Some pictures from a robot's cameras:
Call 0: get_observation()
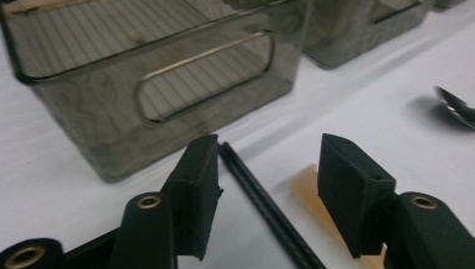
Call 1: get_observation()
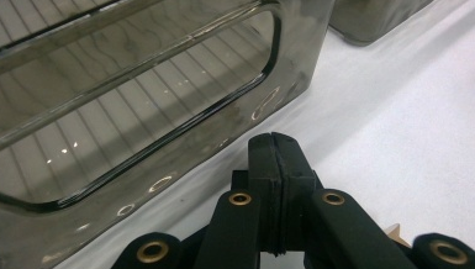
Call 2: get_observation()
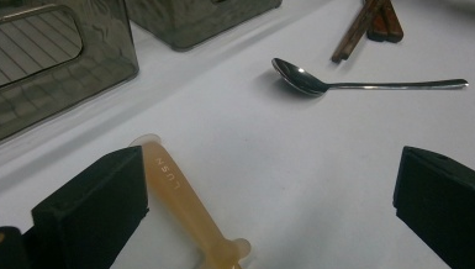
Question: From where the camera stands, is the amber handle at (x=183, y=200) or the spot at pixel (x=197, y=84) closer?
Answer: the amber handle at (x=183, y=200)

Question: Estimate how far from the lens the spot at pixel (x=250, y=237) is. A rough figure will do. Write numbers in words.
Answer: thirteen centimetres

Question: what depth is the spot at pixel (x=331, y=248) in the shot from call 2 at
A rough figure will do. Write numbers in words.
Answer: thirteen centimetres

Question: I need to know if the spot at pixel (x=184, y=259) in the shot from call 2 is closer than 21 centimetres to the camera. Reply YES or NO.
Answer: YES

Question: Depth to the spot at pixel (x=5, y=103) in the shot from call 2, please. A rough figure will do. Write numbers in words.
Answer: fourteen centimetres

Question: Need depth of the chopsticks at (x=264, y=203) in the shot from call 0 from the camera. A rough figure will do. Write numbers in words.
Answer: fifteen centimetres

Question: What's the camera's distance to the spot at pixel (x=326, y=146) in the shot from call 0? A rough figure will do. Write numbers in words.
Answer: nine centimetres

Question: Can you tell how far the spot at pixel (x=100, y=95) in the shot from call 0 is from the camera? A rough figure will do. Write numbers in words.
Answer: twelve centimetres

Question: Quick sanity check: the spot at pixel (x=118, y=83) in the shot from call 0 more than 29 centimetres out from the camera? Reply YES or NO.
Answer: NO

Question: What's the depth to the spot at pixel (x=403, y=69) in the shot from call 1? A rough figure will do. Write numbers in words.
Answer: fourteen centimetres

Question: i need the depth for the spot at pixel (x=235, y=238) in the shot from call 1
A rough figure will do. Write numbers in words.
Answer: six centimetres

